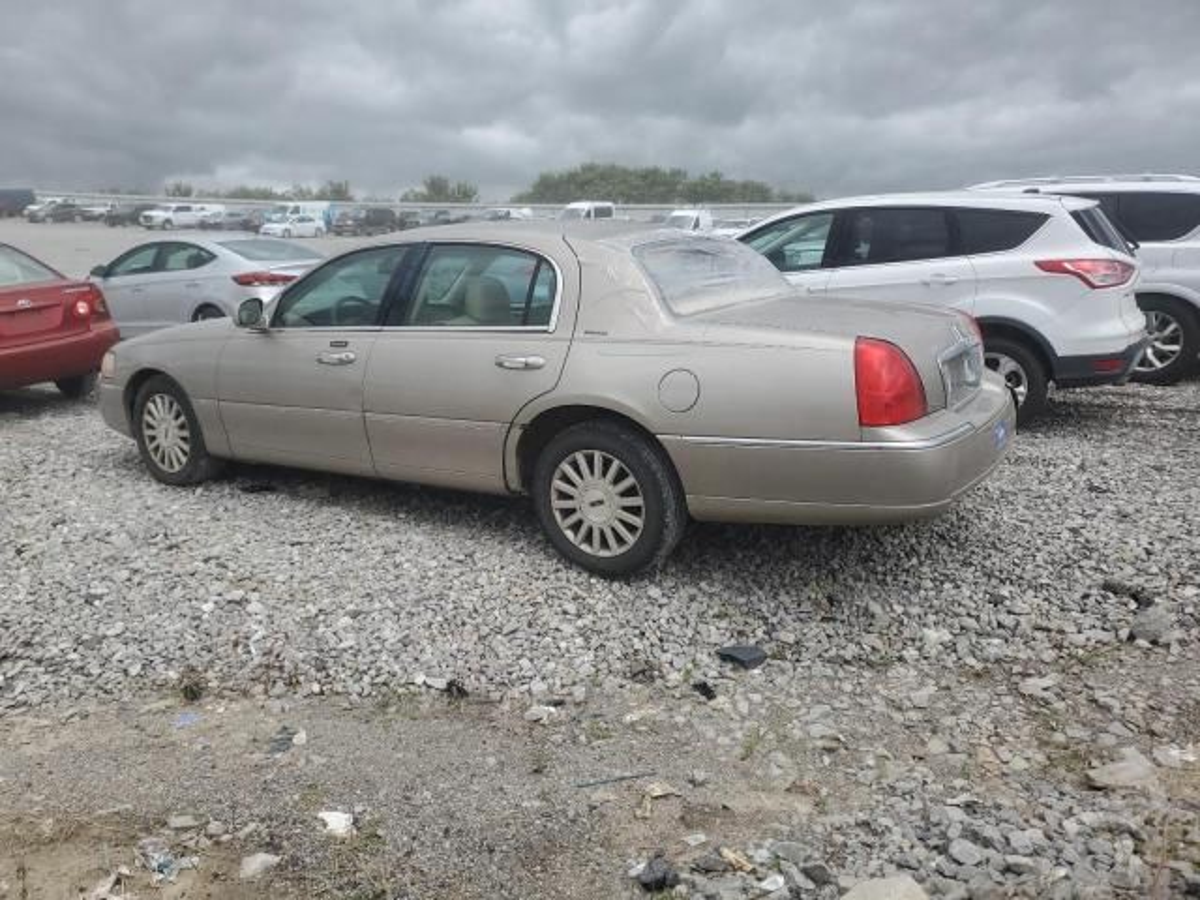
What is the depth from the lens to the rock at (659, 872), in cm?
270.7
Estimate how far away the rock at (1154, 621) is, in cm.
407.0
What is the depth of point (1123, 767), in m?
3.098
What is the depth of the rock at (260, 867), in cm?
281.4
